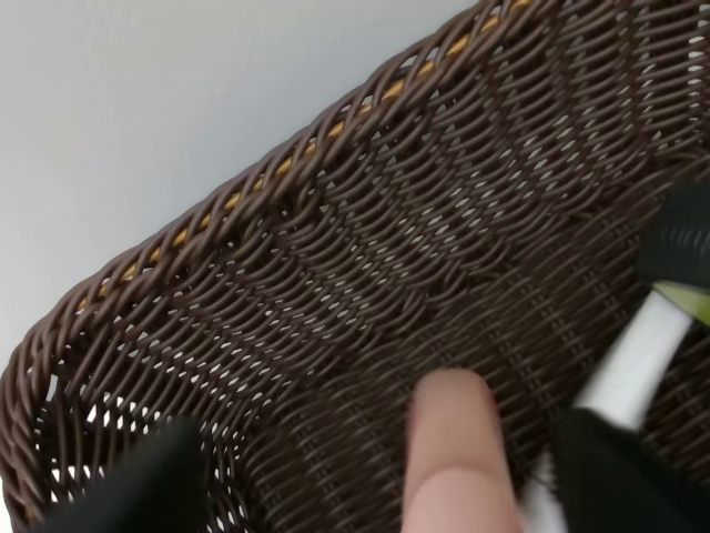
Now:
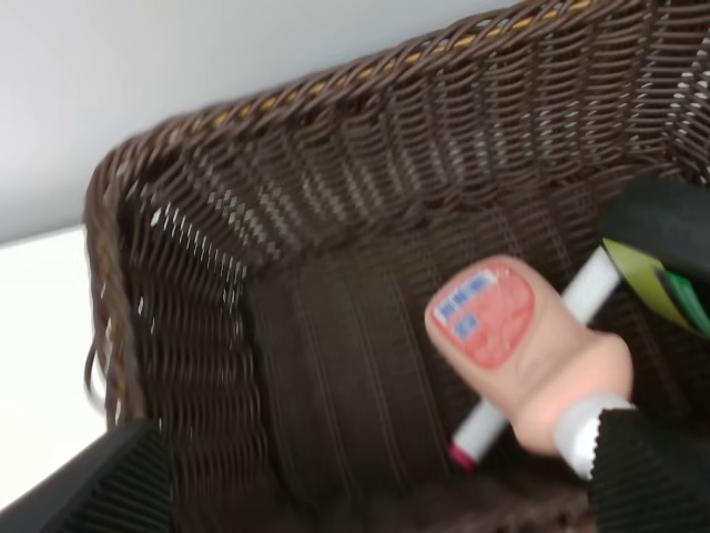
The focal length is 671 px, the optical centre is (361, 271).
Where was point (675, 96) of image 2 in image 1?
[689, 70]
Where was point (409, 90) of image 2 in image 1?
[346, 168]
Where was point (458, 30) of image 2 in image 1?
[380, 80]
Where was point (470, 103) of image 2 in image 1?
[430, 159]
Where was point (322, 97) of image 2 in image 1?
[239, 209]
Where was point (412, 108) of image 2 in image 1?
[358, 187]
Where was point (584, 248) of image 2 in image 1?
[635, 293]
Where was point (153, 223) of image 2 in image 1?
[90, 422]
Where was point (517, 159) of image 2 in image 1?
[516, 205]
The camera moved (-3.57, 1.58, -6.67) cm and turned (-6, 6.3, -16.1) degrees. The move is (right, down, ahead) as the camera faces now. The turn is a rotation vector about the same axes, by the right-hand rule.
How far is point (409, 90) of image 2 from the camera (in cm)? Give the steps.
Match in image 1: (346, 168)
Lens distortion: small
Without the rotation = (346, 168) rotated by (6, -6.3, 16.1) degrees = (312, 84)
Shift in x = 312 - 409 = -97 px
Pixels from centre = 312 - 361 = -49 px
Depth = (focal length · move right - pixels from centre · move ahead) / shift = (671 · (-3.57) - (-49) · (-6.67)) / (-97) = (-2395.47 - 326.83) / (-97) = -2722.3 / (-97) = 28.1 cm
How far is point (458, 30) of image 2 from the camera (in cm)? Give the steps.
Match in image 1: (380, 80)
Lens distortion: small
Without the rotation = (380, 80) rotated by (6, -6.3, 16.1) degrees = (371, 6)
Shift in x = 371 - 458 = -87 px
Pixels from centre = 371 - 361 = 10 px
Depth = (focal length · move right - pixels from centre · move ahead) / shift = (671 · (-3.57) - 10 · (-6.67)) / (-87) = (-2395.47 - (-66.7)) / (-87) = -2328.77 / (-87) = 26.8 cm
